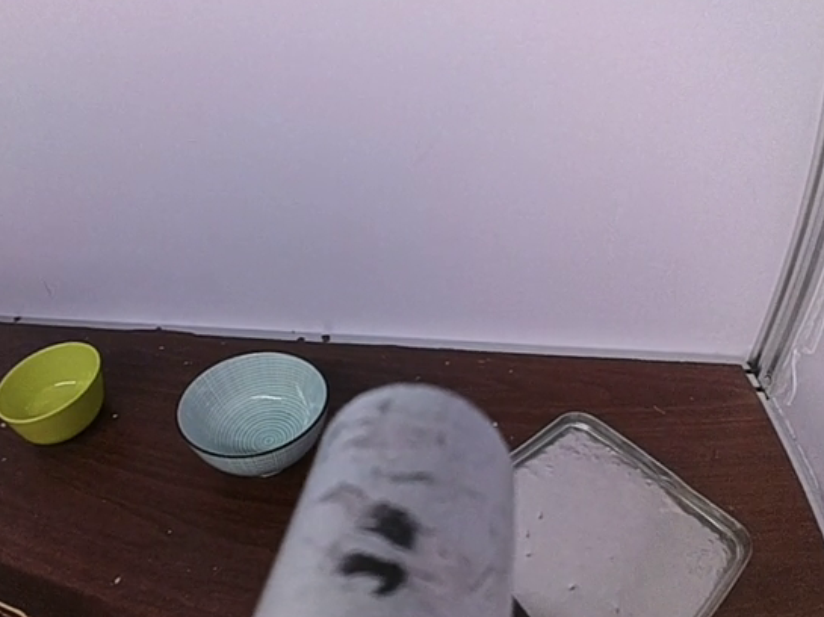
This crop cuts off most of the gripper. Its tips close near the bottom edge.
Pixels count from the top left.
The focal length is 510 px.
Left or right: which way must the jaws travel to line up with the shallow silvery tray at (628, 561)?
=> Right.
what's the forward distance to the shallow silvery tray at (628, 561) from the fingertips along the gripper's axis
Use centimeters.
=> 14.5cm.
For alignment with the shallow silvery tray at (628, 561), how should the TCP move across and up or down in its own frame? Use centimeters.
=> Right: 15.7cm, then down: 16.2cm.
